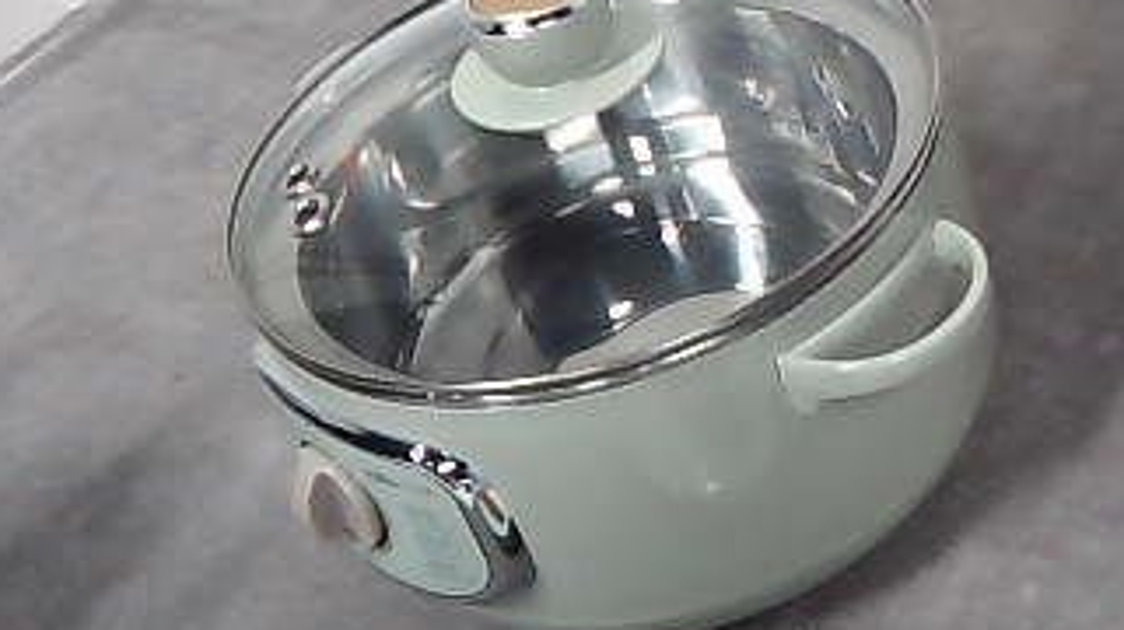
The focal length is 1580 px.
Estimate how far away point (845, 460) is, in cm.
47.9
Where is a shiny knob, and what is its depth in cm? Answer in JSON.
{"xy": [330, 498], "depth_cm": 48.7}
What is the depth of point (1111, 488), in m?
0.547
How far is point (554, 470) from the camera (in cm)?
45.4
